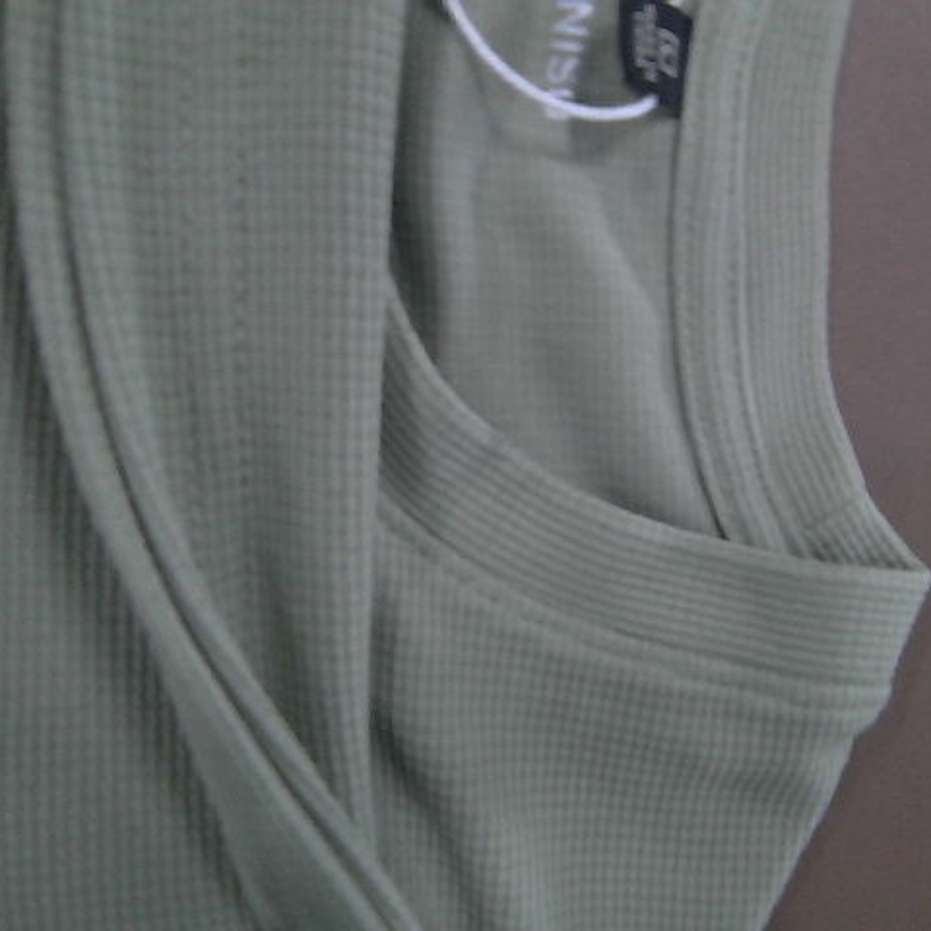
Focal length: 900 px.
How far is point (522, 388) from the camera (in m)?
0.136
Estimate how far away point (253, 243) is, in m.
0.137
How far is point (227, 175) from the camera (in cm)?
13.7
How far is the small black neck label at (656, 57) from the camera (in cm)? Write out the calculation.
Real size ≈ 1.0 cm
Endpoints: (621, 57), (687, 57)
Apparent size = 687 - 621 = 66 px
Distance from the camera = focal length × real size / apparent size = 900 × 1.0 / 66 = 13.6 cm
